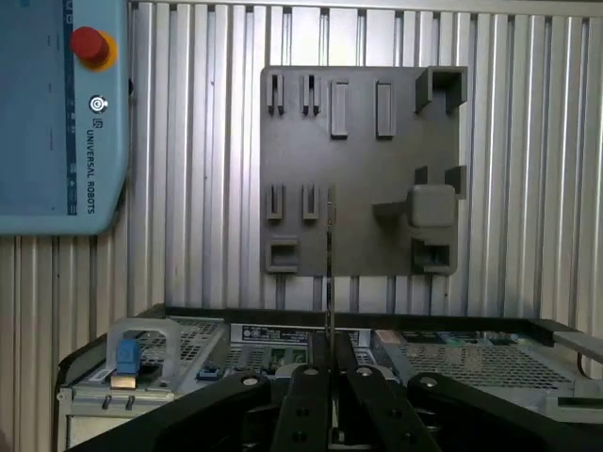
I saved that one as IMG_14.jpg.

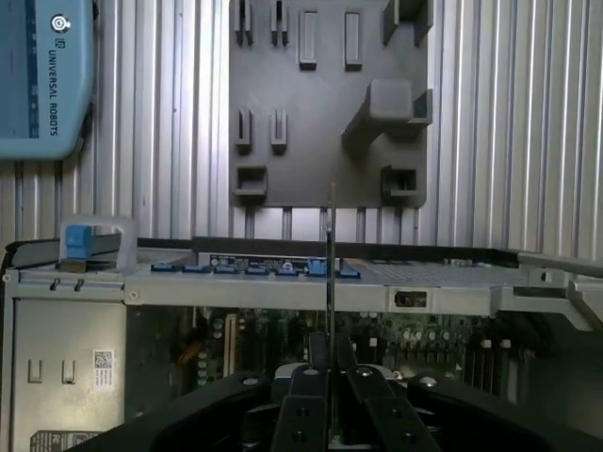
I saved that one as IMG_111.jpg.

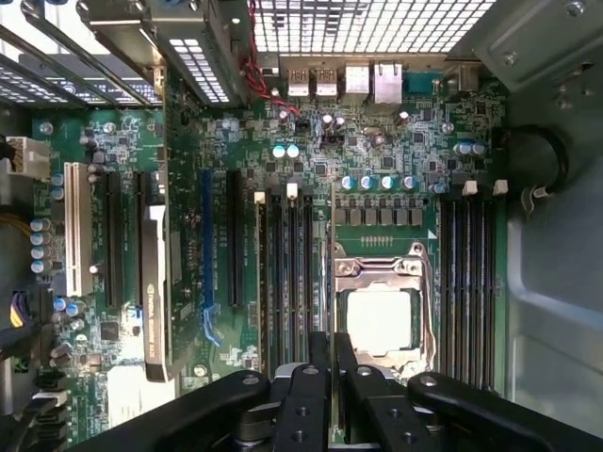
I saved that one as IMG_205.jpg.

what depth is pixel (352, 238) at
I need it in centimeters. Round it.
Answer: About 25 centimeters.
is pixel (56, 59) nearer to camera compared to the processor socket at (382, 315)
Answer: yes
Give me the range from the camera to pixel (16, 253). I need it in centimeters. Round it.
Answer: Close to 24 centimeters.
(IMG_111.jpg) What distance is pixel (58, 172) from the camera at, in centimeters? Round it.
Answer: Somewhere near 38 centimeters.
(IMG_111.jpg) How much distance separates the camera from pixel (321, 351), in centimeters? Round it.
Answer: Maybe 13 centimeters.
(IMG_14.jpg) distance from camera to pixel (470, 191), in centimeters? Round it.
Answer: Somewhere near 40 centimeters.
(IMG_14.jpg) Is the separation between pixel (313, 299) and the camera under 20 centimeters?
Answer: no
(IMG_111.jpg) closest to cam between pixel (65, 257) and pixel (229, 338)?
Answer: Should be pixel (65, 257).
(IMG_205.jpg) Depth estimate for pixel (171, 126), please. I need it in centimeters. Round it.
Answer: 18 centimeters.
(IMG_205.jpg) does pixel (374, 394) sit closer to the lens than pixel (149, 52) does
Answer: yes
